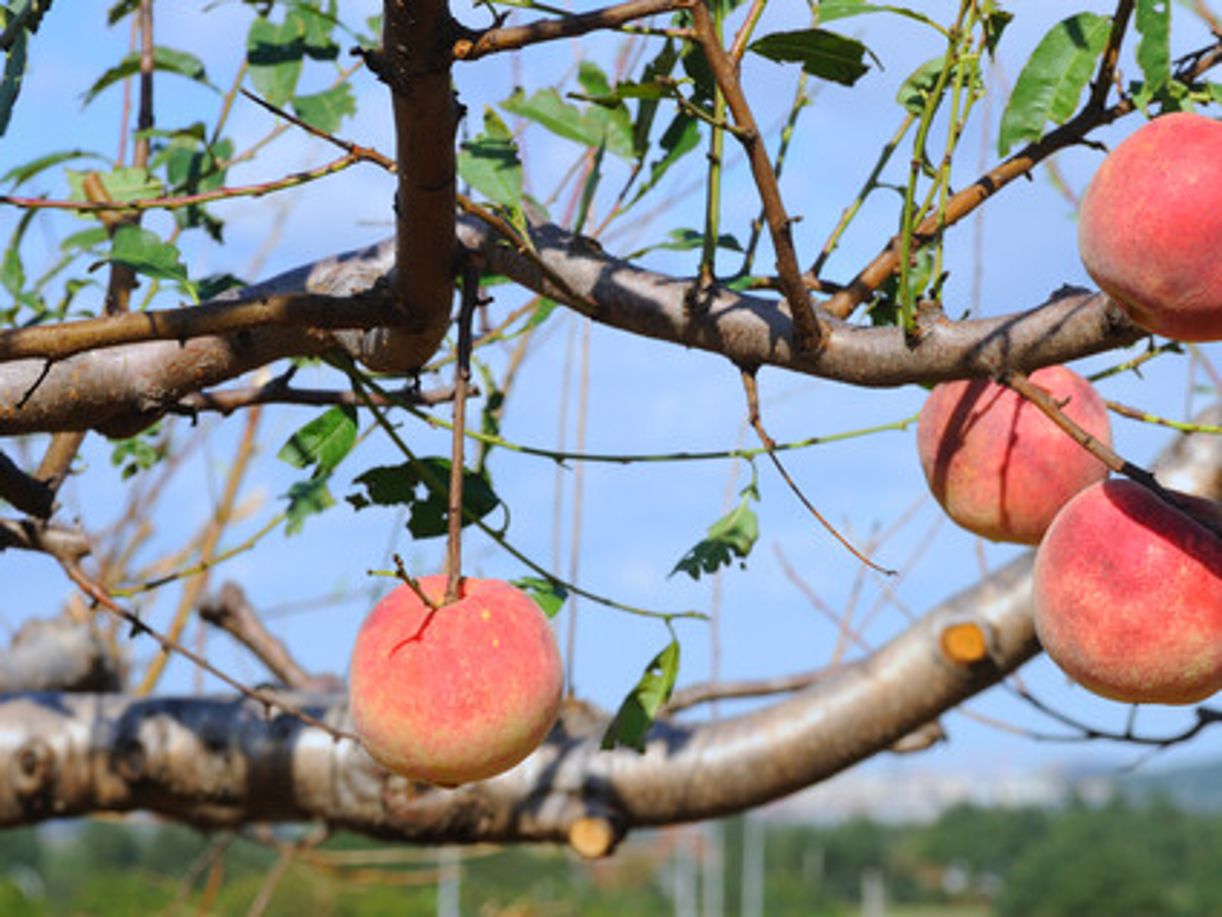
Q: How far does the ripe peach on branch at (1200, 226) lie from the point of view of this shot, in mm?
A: approximately 838 mm
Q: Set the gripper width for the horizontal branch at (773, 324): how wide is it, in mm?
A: approximately 21 mm
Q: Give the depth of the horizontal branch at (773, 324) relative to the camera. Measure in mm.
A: approximately 918 mm
